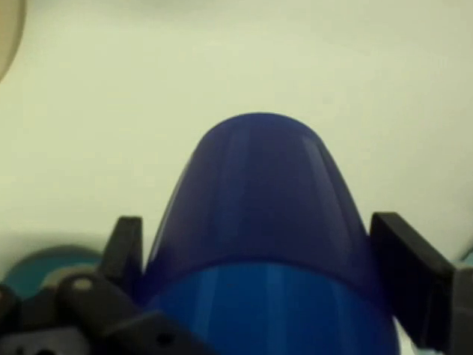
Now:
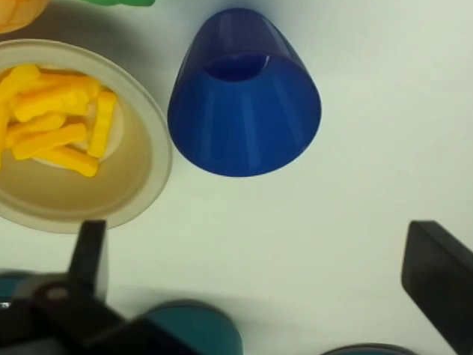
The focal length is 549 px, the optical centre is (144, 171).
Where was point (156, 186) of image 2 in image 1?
[4, 55]
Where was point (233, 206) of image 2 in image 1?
[119, 104]
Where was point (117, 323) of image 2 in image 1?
on the gripper
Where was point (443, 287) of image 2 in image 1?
on the gripper
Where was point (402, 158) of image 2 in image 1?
[333, 27]
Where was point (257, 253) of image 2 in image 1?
[152, 175]
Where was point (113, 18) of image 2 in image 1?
out of view
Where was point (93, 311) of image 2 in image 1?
on the gripper
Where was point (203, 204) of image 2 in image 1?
[78, 101]
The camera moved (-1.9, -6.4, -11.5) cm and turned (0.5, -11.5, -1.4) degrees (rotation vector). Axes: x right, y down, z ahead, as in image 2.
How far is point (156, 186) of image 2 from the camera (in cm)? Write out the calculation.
Same point in image 1: (4, 55)
Lens distortion: small
With the camera's turn undone = (4, 55) rotated by (-0.5, 11.5, 1.4) degrees = (120, 61)
Shift in y = 61 - 186 = -125 px
Pixels from centre = 61 - 171 = -110 px
Depth = (focal length * move down - pixels from centre * move ahead) / shift = (549 * (-6.4) - (-110) * (-11.5)) / (-125) = (-3513.6 - 1265) / (-125) = -4778.6 / (-125) = 38.2 cm
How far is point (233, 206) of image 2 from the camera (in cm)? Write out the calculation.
Same point in image 1: (119, 104)
Lens distortion: small
With the camera's turn undone = (119, 104) rotated by (-0.5, 11.5, 1.4) degrees = (231, 109)
Shift in y = 109 - 206 = -97 px
Pixels from centre = 109 - 171 = -62 px
Depth = (focal length * move down - pixels from centre * move ahead) / shift = (549 * (-6.4) - (-62) * (-11.5)) / (-97) = (-3513.6 - 713) / (-97) = -4226.6 / (-97) = 43.6 cm
